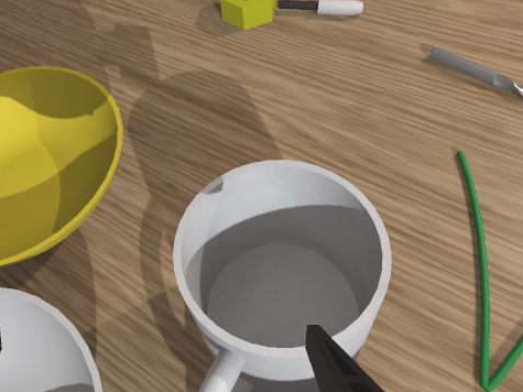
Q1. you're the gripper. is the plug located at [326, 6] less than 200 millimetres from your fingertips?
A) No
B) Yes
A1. A) No

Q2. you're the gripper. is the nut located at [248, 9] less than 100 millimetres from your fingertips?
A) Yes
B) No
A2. B) No

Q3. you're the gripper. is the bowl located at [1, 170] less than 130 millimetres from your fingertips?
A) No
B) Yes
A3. A) No

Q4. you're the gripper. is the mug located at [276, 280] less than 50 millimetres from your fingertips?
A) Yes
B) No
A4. B) No

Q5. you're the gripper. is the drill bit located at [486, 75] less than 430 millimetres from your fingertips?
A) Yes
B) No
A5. A) Yes

